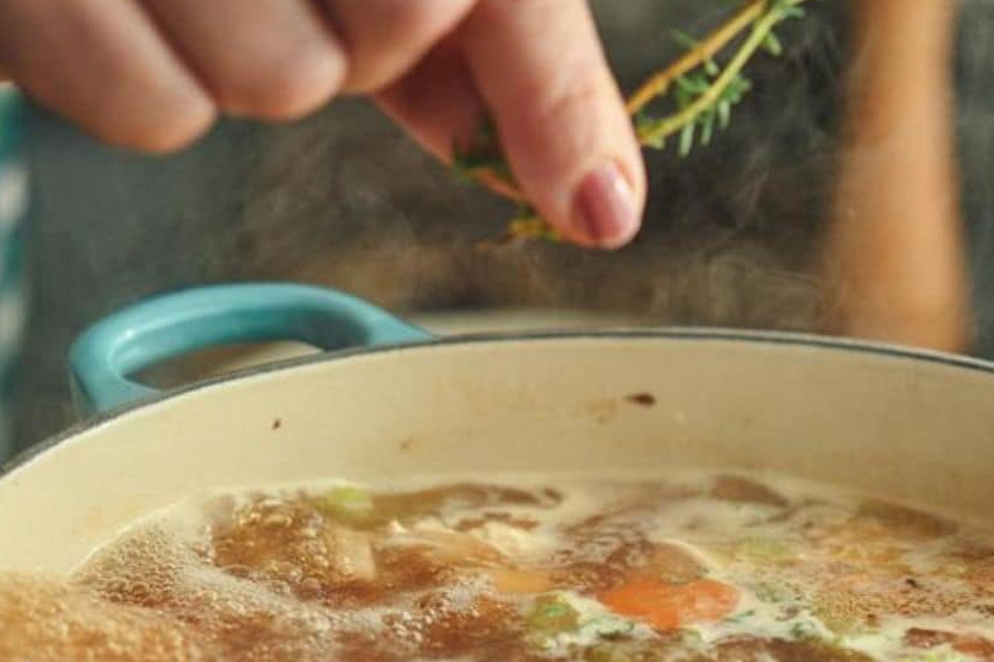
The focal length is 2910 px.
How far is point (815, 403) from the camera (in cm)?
62.3
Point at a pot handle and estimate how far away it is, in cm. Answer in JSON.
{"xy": [218, 327], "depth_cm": 61.3}
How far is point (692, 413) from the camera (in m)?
0.63
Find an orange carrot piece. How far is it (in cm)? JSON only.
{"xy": [672, 601], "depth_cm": 55.0}
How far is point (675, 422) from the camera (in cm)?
63.2
